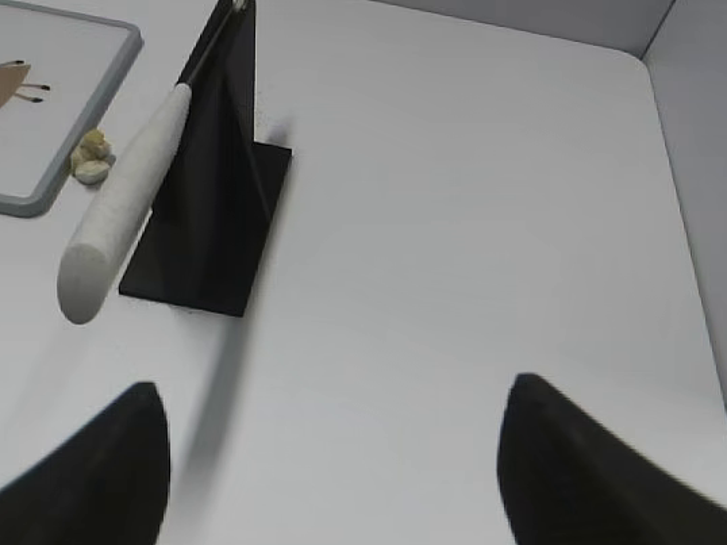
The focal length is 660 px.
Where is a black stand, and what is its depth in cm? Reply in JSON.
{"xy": [197, 257], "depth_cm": 38.8}
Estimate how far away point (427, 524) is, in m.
0.344
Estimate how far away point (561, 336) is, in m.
0.425
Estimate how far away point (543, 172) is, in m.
0.517
